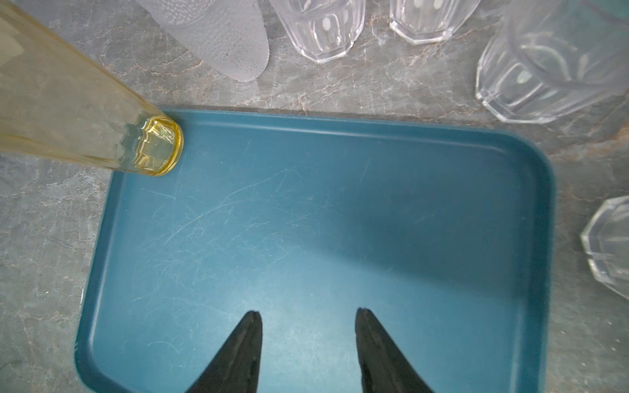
Query: Euclidean distance, fingertips → the tray at (304, 218)?
1: 2 inches
2: 4 inches
3: 1 inch
4: 8 inches
Result: 2
